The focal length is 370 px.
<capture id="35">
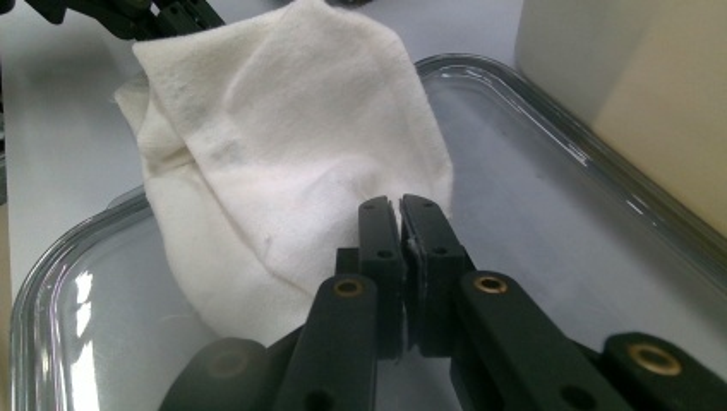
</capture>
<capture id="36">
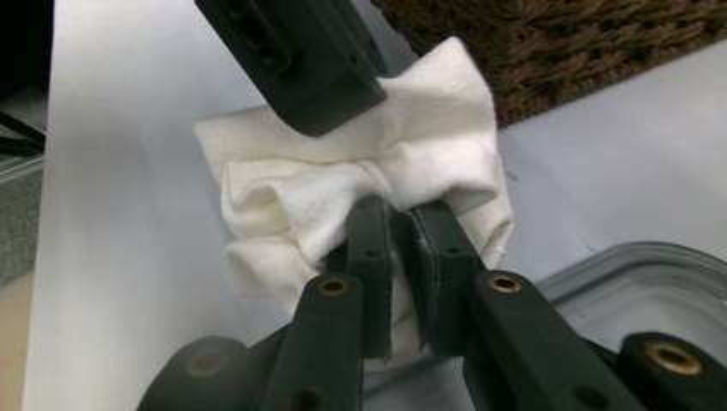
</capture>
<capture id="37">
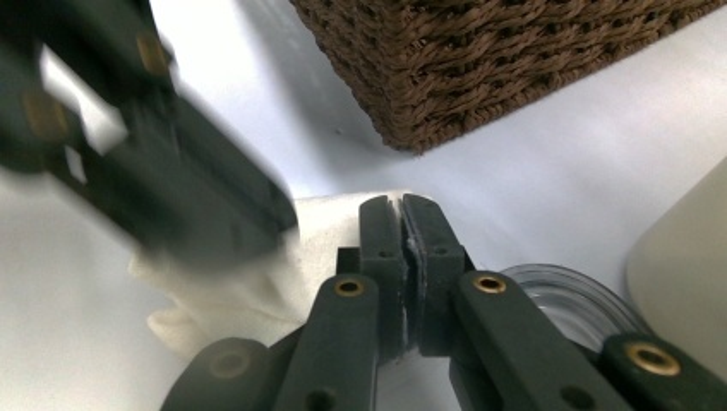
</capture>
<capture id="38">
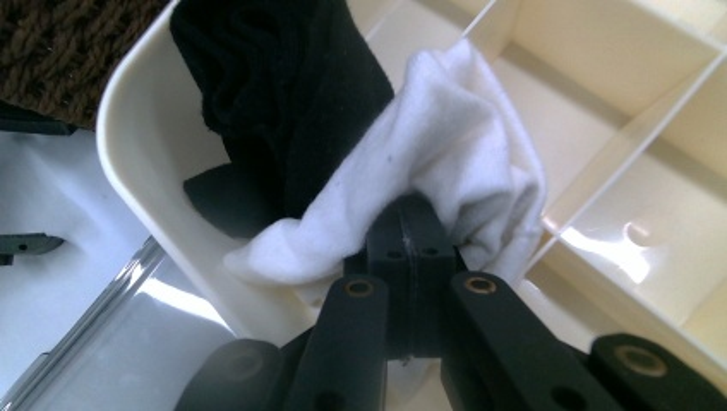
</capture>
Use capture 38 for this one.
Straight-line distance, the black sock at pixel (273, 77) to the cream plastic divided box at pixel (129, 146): 1.9 inches.
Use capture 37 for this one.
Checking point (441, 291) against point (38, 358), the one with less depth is point (441, 291).
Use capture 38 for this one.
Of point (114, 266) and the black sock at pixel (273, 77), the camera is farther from point (114, 266).
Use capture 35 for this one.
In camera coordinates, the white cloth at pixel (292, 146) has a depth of 4.2 inches.
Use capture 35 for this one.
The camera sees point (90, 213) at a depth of 5.7 inches.
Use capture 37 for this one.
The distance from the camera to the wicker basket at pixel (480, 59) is 5.3 inches.
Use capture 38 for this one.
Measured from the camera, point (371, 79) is 3.1 inches away.
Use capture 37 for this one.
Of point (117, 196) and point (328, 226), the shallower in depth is point (117, 196).
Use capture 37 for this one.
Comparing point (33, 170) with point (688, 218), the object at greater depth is point (688, 218).
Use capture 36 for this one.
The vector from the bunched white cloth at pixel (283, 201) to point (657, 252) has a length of 4.5 inches.
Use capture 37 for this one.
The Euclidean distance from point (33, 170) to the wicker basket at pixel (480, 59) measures 5.1 inches.
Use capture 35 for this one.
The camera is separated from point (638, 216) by 4.8 inches.
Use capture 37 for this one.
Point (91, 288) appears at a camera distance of 5.8 inches.
